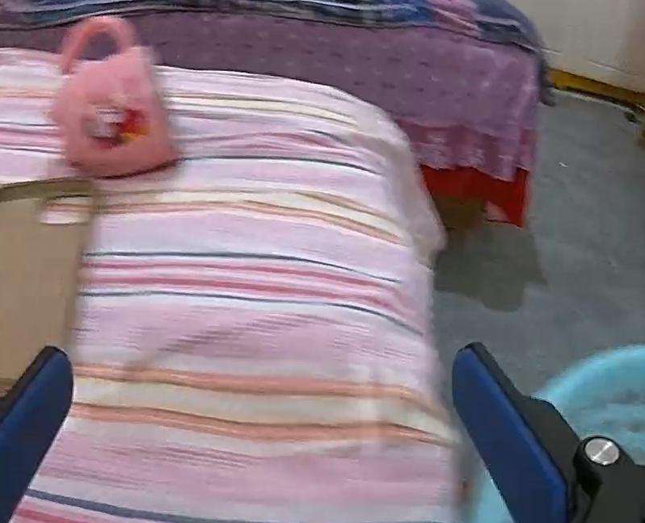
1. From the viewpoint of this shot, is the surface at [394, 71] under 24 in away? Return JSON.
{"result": false}
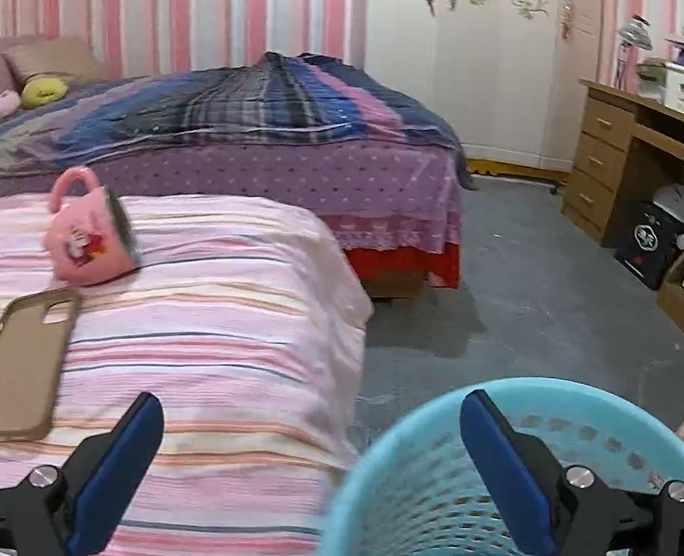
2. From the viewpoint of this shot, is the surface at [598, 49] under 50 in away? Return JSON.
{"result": false}
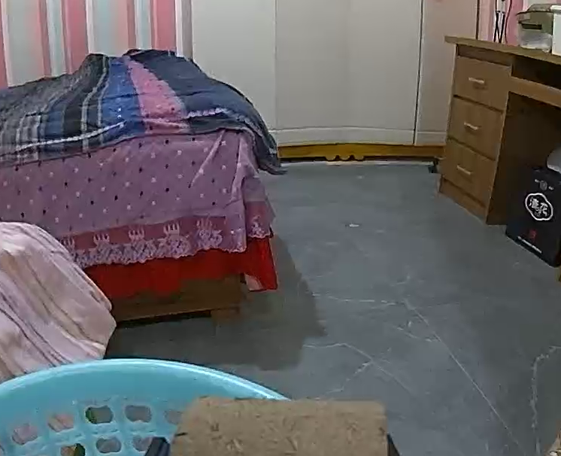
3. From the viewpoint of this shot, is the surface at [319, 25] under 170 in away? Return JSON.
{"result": true}
